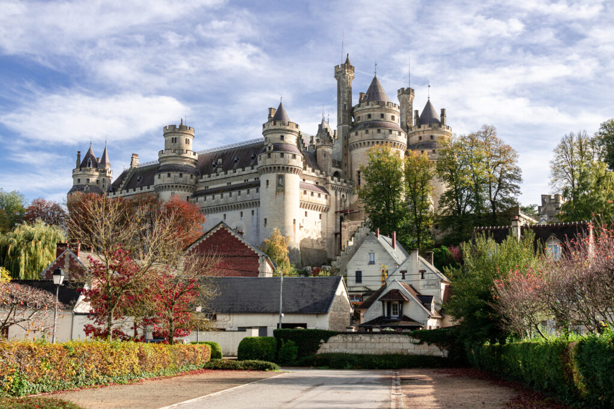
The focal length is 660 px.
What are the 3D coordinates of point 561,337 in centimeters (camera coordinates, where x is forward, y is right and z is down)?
(1884, 725, 379)

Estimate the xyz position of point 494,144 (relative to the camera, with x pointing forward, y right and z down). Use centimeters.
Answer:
(6838, 1942, -620)

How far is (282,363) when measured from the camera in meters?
36.0

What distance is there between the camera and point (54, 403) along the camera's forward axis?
14.0 meters

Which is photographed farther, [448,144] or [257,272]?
[448,144]

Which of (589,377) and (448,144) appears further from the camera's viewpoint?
(448,144)

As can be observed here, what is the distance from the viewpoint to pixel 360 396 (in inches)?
744

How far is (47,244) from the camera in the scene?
166 feet

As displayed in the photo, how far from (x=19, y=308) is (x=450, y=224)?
149 ft

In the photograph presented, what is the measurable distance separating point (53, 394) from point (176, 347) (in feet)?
30.8

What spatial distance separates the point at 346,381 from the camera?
25.1 meters

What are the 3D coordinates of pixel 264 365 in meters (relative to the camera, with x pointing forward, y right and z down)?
(30.61, -1.96, 7.46)

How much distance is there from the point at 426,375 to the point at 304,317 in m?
13.2

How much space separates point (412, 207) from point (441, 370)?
4492 cm

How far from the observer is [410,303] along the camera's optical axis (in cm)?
4581

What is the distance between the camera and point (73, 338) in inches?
1535

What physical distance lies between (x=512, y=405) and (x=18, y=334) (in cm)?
2911

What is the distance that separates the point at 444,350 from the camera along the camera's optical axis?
35.7 meters

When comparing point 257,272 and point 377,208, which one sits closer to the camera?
point 257,272

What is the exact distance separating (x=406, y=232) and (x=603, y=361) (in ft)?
193

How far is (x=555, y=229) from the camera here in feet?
140

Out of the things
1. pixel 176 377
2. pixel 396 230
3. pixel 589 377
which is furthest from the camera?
pixel 396 230

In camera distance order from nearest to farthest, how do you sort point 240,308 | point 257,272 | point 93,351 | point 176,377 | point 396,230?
1. point 93,351
2. point 176,377
3. point 240,308
4. point 257,272
5. point 396,230
